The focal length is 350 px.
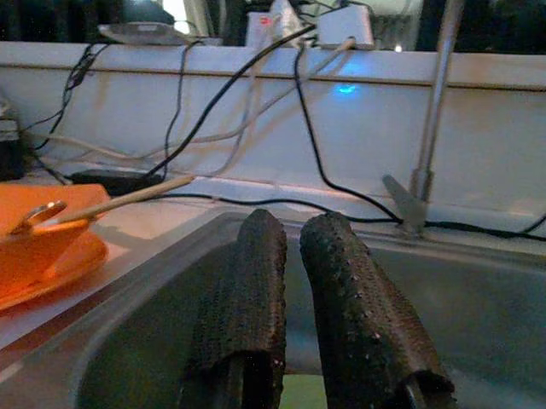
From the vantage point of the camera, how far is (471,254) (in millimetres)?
408

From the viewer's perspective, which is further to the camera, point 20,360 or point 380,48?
point 380,48

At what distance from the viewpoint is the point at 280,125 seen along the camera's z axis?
1.629 ft

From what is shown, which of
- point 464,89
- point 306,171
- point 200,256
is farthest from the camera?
point 306,171

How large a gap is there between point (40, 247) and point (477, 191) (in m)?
0.497

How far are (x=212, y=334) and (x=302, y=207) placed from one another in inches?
17.92

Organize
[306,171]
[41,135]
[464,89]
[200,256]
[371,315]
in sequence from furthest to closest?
[41,135] → [306,171] → [464,89] → [200,256] → [371,315]

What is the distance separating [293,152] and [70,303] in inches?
13.74

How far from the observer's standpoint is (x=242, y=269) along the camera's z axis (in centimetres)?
7.2

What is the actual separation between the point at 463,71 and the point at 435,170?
131 mm

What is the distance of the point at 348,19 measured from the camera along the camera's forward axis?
0.418 m

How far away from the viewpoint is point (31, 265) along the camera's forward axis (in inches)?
8.60

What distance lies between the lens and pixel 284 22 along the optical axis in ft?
1.562

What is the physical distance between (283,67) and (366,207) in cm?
22.7

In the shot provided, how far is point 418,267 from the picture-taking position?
0.413m

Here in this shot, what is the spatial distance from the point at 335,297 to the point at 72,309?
23.4 cm

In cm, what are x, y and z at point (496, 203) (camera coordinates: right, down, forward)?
(30.4, 0.4, 46.3)

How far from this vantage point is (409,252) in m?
0.414

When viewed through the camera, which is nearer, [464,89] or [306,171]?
[464,89]

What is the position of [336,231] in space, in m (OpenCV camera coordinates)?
(0.016, 0.008, 0.086)

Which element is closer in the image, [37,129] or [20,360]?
[20,360]

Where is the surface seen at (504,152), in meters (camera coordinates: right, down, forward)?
(0.302, -0.062, 0.443)

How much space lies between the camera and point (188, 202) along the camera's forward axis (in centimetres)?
53.1
